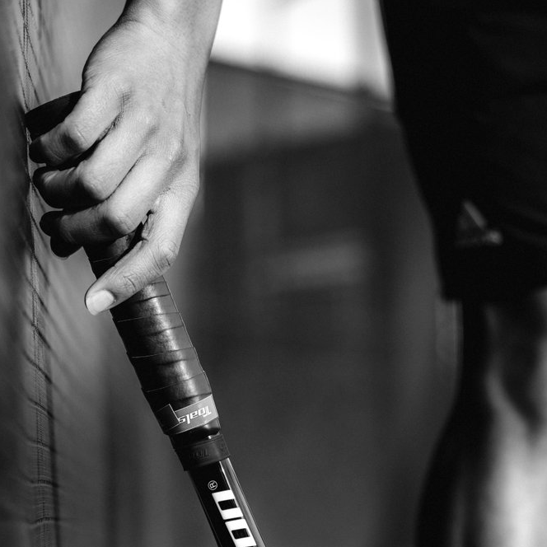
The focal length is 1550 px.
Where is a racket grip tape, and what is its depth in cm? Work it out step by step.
Pixel: (156, 338)
Edges: (46, 104), (209, 462)
Apparent size = sqrt((209 - 46)^2 + (462 - 104)^2) = 393 px
Real size: about 21.6 cm
Distance = focal length * real size / apparent size = 1550 * 21.6 / 393 = 85.2 cm
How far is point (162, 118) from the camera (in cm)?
80.9
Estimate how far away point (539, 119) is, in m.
1.052
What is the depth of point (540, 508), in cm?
107.2
